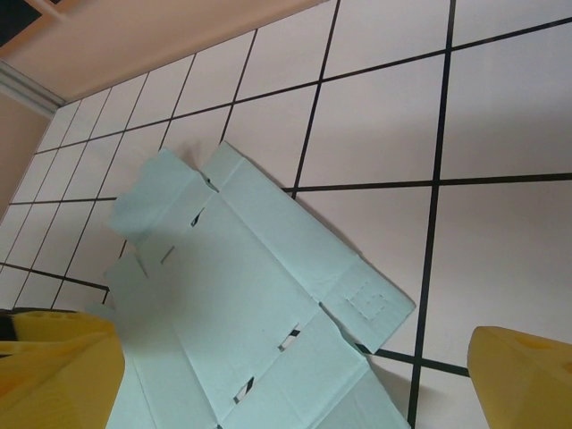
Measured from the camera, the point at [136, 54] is 0.53 m away.
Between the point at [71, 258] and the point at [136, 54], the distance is 0.32 m.
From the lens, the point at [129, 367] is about 0.29 m away.
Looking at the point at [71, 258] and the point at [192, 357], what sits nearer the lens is the point at [192, 357].
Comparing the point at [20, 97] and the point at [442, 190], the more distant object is the point at [20, 97].
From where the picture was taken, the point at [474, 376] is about 0.09 m away.
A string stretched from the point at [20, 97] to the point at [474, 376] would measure 0.86 m.
